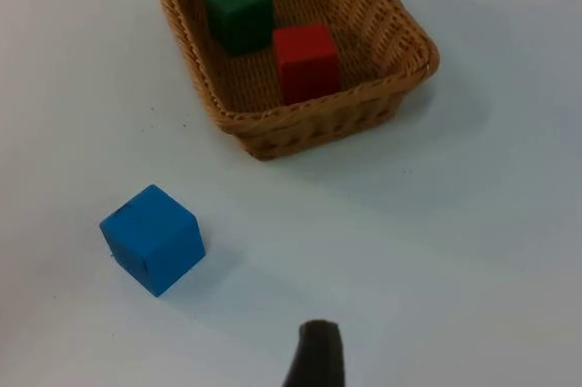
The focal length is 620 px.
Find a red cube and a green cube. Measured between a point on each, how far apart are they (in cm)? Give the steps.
Red cube: pixel (305, 49), depth ≈ 52.1 cm
Green cube: pixel (238, 3), depth ≈ 57.3 cm
Offset in the image plane ≈ 8.0 cm
Depth offset = 57.3 - 52.1 = 5.2 cm
Straight-line distance = sqrt(offset in the image plane^2 + depth offset^2) = sqrt(8.0^2 + 5.2^2) = 9.5 cm
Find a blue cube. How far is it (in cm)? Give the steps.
Pixel: (152, 237)
Edge pixels: (125, 204), (185, 272)
Span in pixels = sqrt((185 - 125)^2 + (272 - 204)^2) = 91 px
Physical span ≈ 6.5 cm
Depth = focal length * physical span / span in pixels = 620 * 6.5 / 91 = 44.3 cm
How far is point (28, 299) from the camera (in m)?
0.457
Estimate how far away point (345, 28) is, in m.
0.617
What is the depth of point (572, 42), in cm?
60.1
